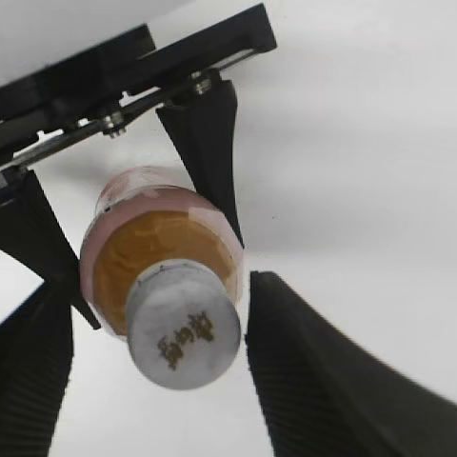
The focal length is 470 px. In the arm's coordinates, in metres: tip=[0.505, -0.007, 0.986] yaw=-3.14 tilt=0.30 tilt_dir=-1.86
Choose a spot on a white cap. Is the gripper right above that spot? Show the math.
White cap: at (184, 333)
Where the gripper would land: (163, 309)
Error right in the picture: about 0.004 m
Error up in the picture: about -0.003 m
Picture right, in the arm's axes = (cos(yaw), sin(yaw)) = (cos(-3.14), sin(-3.14)) = (-1.000, -0.002)
Picture up, in the arm's axes = (-sin(yaw), cos(yaw)) = (0.002, -1.000)
Move = error right * picture right + error up * picture up = 0.004 * (-1.000, -0.002) + (-0.003) * (0.002, -1.000) = (-0.004, 0.003) m
New position = tip + move = (0.505, -0.007) + (-0.004, 0.003) = (0.501, -0.004) m
Distance to move = sqrt((-0.004)^2 + 0.003^2) = 0.005 m
Lined up (within 0.02 m)? 0.005 < 0.02, so yes
